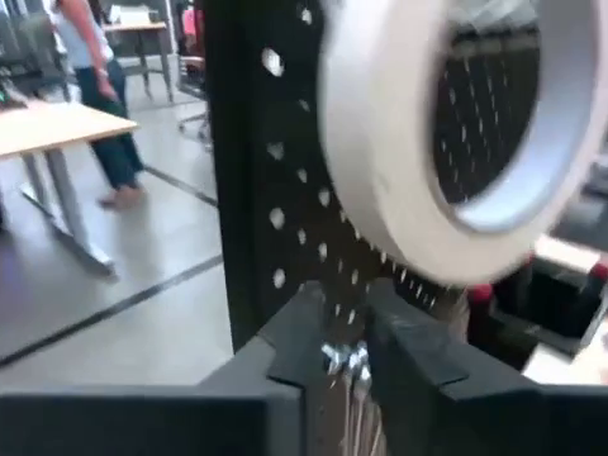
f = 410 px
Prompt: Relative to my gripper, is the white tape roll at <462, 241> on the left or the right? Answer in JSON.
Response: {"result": "right"}

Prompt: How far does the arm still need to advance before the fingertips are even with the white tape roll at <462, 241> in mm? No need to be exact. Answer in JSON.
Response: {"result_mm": 49}

